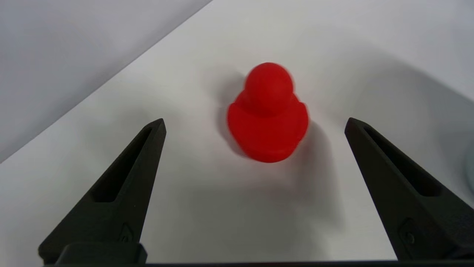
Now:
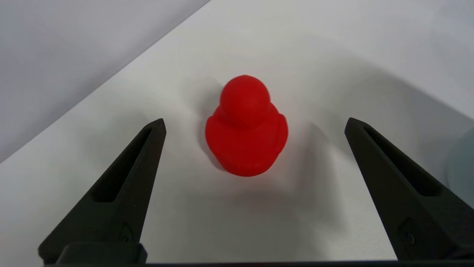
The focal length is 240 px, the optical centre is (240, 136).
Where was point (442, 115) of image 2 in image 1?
[461, 106]
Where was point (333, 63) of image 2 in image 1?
[350, 53]
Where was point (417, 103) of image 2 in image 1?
[435, 94]
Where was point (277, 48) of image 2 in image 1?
[294, 38]
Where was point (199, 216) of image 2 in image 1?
[219, 201]
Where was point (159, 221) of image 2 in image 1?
[180, 205]
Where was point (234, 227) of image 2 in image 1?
[255, 212]
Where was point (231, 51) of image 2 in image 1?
[248, 41]
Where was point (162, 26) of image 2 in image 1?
[179, 15]
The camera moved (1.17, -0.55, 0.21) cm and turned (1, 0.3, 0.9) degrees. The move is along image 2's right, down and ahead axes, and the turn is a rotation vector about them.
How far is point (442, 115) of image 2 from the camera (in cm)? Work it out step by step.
Same point in image 1: (461, 106)
Lens distortion: small
With the camera's turn undone = (461, 106) rotated by (-1, -0.3, -0.9) degrees = (458, 107)
Parallax in x = 458 - 442 = 16 px
Pixels from centre = 458 - 240 = 218 px
Depth = (focal length * move right - pixels from centre * move ahead) / parallax = (240 * 1.17 - 218 * 0.21) / 16 = (280.8 - 45.78) / 16 = 235.02 / 16 = 14.7 cm
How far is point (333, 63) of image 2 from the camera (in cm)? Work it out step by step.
Same point in image 1: (350, 53)
Lens distortion: small
With the camera's turn undone = (350, 53) rotated by (-1, -0.3, -0.9) degrees = (347, 56)
Parallax in x = 347 - 333 = 14 px
Pixels from centre = 347 - 240 = 107 px
Depth = (focal length * move right - pixels from centre * move ahead) / parallax = (240 * 1.17 - 107 * 0.21) / 14 = (280.8 - 22.47) / 14 = 258.33 / 14 = 18.5 cm
